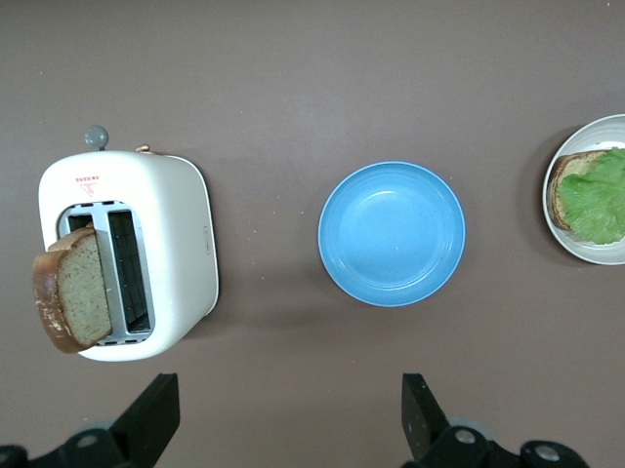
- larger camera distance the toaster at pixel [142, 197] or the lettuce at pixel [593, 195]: The lettuce
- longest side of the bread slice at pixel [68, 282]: 10 cm
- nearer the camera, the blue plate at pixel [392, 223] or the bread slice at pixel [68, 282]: The bread slice
